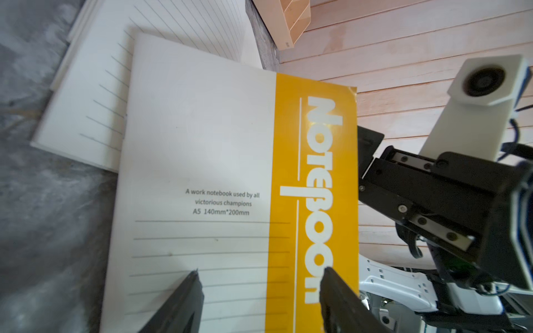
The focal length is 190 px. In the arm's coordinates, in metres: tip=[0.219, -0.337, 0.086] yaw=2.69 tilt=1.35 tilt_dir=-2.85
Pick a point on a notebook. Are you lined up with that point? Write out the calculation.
Notebook: at (236, 204)
Where the gripper would land if lowered vertically: (239, 274)
Gap right in the picture ~ -0.004 m
Gap up in the picture ~ 0.034 m
Picture right, in the arm's axes = (cos(yaw), sin(yaw)) = (cos(2.69), sin(2.69)) = (-0.900, 0.436)
Picture up, in the arm's axes = (-sin(yaw), cos(yaw)) = (-0.436, -0.900)
Move = gap right * picture right + gap up * picture up = -0.004 * (-0.900, 0.436) + 0.034 * (-0.436, -0.900) = (-0.011, -0.032) m
New position = tip + move = (0.219, -0.337) + (-0.011, -0.032) = (0.208, -0.369) m
Length of the move = sqrt((-0.011)**2 + (-0.032)**2) = 0.034 m
Lined up (within 0.02 m)? 0.034 >= 0.02, so no
